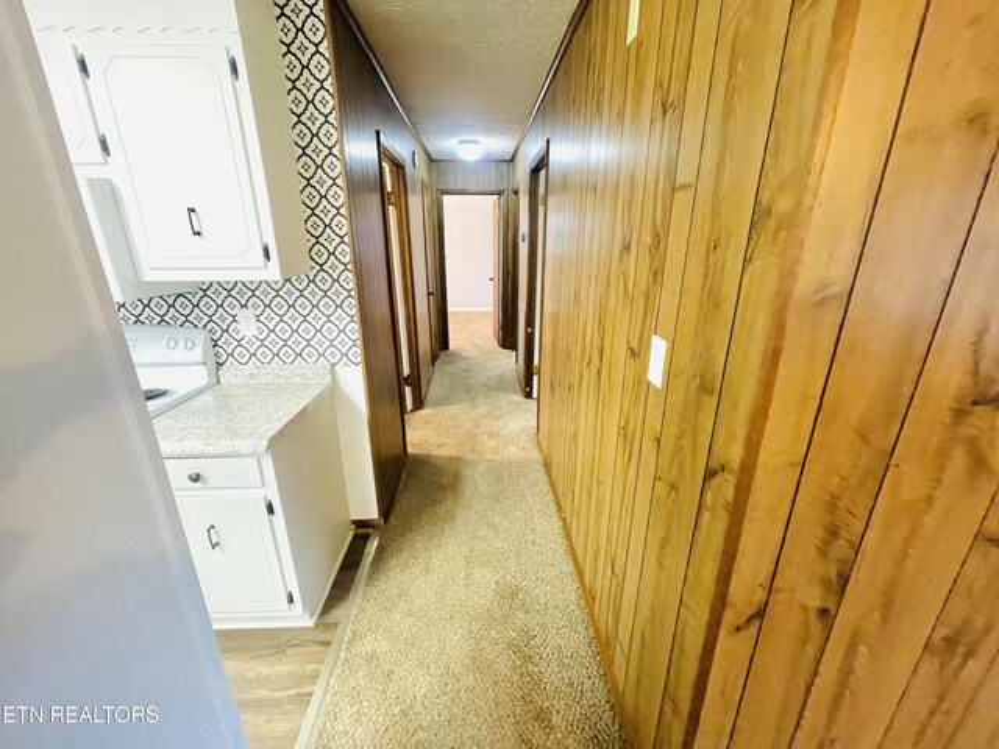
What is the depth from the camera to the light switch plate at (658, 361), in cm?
98.6
